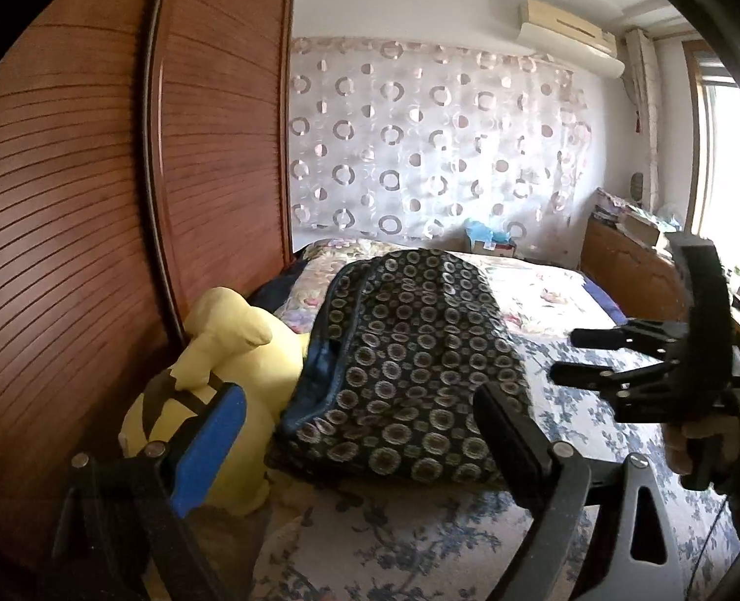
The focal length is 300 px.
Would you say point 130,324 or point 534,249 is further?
point 534,249

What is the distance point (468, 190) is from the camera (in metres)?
1.870

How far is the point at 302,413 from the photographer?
17.7 centimetres

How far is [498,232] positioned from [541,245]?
36.8 centimetres

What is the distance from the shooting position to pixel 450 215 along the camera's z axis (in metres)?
1.961

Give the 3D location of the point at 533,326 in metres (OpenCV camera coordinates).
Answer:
(0.506, 0.079, 0.843)

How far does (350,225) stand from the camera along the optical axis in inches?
81.34

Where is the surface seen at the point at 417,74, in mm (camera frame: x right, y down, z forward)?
(318, -1449, 1540)

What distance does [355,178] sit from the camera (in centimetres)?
191.8

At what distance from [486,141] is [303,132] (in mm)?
1219

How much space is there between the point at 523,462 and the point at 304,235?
2.186m

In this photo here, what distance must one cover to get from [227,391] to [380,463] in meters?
0.110

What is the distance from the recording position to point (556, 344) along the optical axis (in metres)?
0.360

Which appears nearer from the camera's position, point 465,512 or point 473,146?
point 465,512

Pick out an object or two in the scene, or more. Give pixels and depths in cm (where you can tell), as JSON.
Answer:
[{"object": "yellow plush toy", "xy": [229, 349], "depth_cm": 39.5}, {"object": "blue floral sheet", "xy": [415, 540], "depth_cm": 15.7}, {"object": "wooden cabinet", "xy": [626, 267]}, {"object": "wooden wardrobe", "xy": [72, 222]}]

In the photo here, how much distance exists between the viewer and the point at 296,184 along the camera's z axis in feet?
6.481

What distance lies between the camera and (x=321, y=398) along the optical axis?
198 mm

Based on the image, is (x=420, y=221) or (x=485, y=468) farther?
(x=420, y=221)
